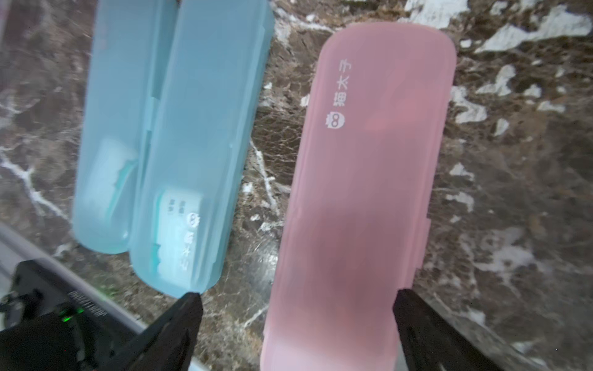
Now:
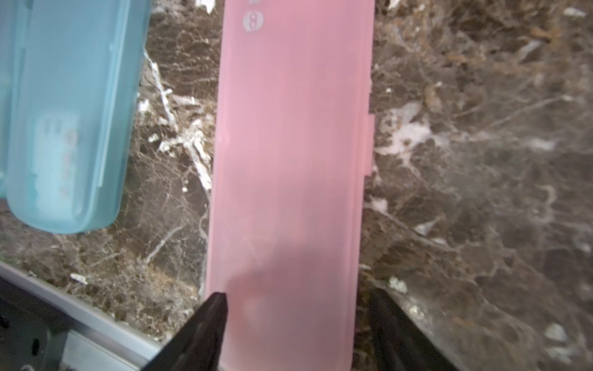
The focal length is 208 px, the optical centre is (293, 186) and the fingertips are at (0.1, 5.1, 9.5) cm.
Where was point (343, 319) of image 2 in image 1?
out of view
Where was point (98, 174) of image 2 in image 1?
[213, 251]
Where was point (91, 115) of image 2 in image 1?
[210, 199]
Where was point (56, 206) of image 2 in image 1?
[176, 275]
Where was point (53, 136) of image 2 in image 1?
[177, 215]
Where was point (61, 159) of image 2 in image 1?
[182, 236]
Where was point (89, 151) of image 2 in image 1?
[206, 229]
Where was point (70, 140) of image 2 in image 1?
[192, 221]
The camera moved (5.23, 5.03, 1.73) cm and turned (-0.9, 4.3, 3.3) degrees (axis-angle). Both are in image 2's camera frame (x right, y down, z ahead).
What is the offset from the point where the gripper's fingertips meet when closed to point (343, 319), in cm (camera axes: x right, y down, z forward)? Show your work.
Match in image 1: out of view, so can't triangulate
Depth by eye ≈ 10.6 cm
Right of the camera ≈ 2.6 cm
Down from the camera ≈ 6.3 cm
From the fingertips = (right, down, depth) - fingertips = (2.6, 6.3, 10.6) - (0.1, 5.1, 9.5) = (2.5, 1.2, 1.1) cm
Would the fingertips close on that exact spot? maybe
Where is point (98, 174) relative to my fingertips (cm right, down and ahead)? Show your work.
Match in image 1: (213, 251)
Lens distortion: small
Corrected for the turn = (213, 251) rotated by (0.9, -4.3, -3.3) degrees = (199, 255)
Disparity in x = 199 - 98 = 101 px
Pixels from centre = 199 - 293 = -94 px
Depth = (focal length × move right - pixels from centre × move ahead) / disparity = (208 × 5.23 - (-94) × 1.73) / 101 = (1087.84 - (-162.62)) / 101 = 1250.46 / 101 = 12.4 cm
Right of the camera = (x - centre x) × depth / focal length = (98 - 293) × 12.4 / 208 = -11.6 cm
Down from the camera = (y - centre y) × depth / focal length = (174 - 186) × 12.4 / 208 = -0.7 cm
From the fingertips = (right, down, depth) - fingertips = (-11.6, -0.7, 12.4) - (0.1, 5.1, 9.5) = (-11.7, -5.8, 2.9) cm
Would the fingertips close on that exact spot? no
